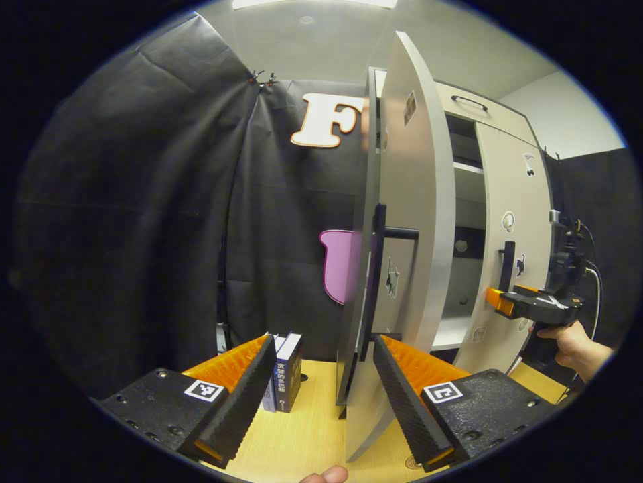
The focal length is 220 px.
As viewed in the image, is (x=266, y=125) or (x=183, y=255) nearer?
(x=183, y=255)

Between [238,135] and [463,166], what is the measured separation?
0.680 metres

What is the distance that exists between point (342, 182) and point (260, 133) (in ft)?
1.247

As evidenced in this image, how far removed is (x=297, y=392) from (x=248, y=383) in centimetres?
63.1

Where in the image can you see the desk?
(308, 429)

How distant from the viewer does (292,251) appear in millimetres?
716

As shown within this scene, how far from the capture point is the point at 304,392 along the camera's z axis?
522 millimetres

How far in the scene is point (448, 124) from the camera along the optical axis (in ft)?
1.293

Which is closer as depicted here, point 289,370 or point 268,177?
point 289,370

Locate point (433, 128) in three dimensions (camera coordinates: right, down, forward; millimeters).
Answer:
(77, -90, 115)

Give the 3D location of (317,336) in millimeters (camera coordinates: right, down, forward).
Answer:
(-18, 400, 725)

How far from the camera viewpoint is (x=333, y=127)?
27.31 inches

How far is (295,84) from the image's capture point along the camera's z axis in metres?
0.697

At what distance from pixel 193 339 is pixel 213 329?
0.089 metres

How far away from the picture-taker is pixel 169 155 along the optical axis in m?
0.383

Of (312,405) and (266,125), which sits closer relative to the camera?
(312,405)

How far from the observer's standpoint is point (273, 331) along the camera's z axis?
72.4 centimetres

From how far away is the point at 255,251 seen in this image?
0.700 meters
